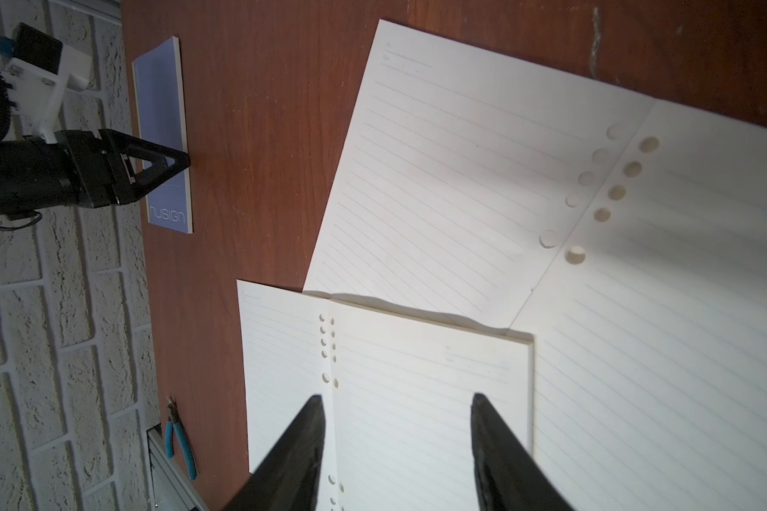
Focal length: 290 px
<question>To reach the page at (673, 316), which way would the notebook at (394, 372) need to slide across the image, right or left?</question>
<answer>Right</answer>
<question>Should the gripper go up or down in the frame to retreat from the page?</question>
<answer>Down</answer>
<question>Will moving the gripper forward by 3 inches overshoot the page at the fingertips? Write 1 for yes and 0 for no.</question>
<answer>1</answer>
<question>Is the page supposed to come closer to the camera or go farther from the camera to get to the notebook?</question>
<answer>Farther</answer>
